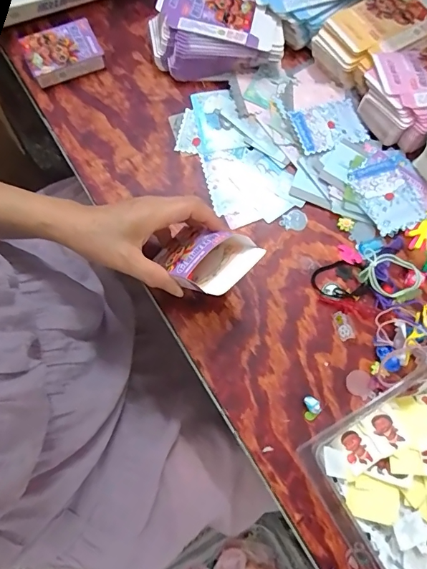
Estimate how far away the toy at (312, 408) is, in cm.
40.7
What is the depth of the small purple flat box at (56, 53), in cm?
51.7
